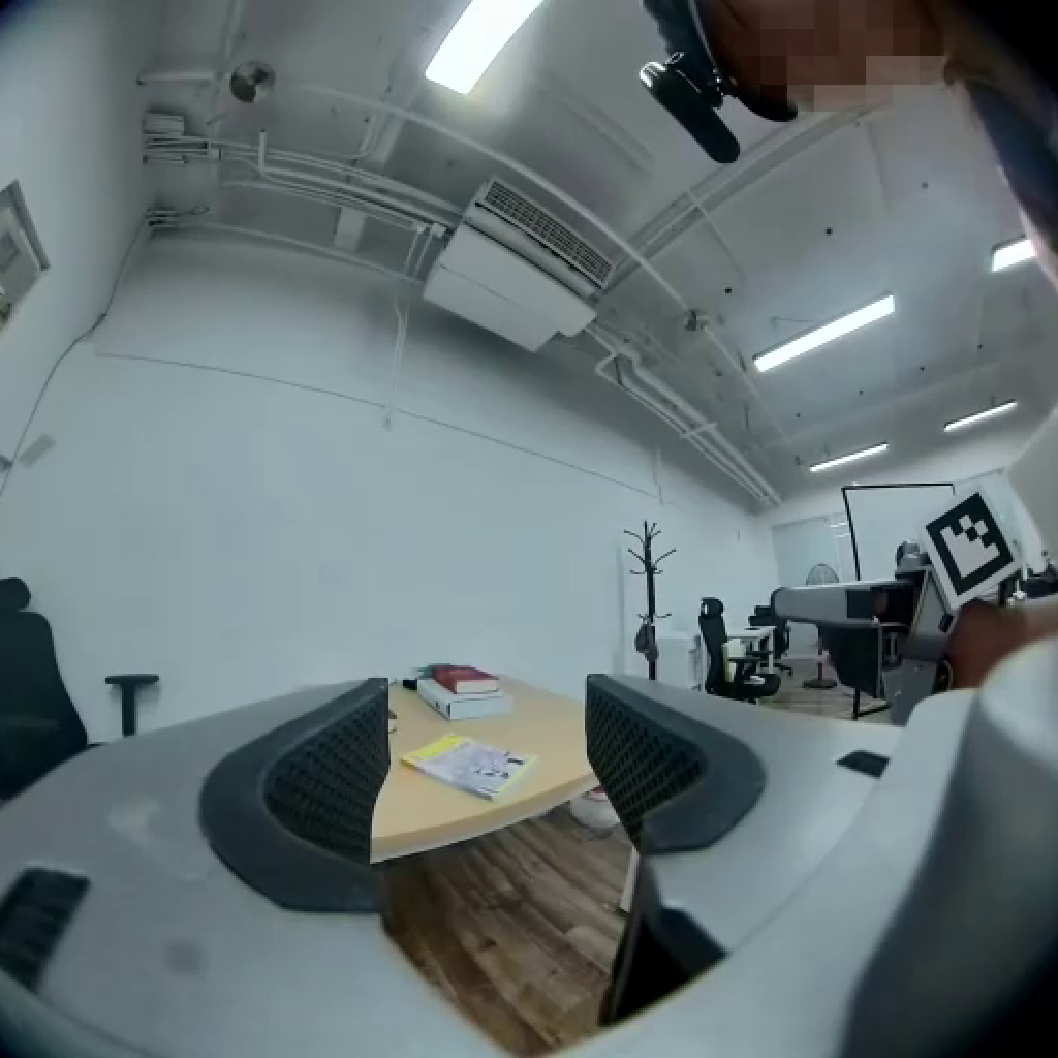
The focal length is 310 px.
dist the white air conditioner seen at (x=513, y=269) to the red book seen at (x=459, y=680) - 1958 millimetres
